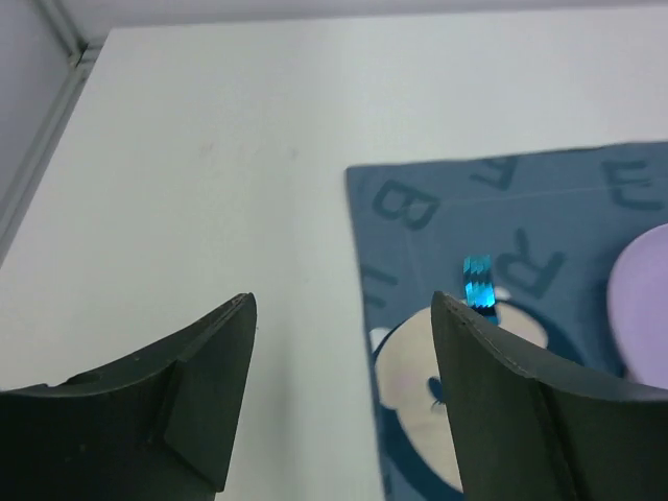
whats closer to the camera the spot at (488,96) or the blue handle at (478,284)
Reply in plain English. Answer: Weighing the spot at (488,96) against the blue handle at (478,284) for camera distance, the nearer is the blue handle at (478,284).
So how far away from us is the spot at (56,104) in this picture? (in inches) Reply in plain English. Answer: The spot at (56,104) sits 19.6 in from the camera.
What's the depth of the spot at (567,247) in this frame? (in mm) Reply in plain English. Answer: Looking through the camera, the spot at (567,247) is about 343 mm away.
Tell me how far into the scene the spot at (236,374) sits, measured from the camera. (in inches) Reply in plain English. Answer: The range from the camera to the spot at (236,374) is 4.9 in.
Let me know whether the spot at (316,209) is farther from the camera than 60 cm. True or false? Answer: False
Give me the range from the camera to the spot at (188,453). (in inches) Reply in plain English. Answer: The spot at (188,453) appears at a camera distance of 3.4 in.
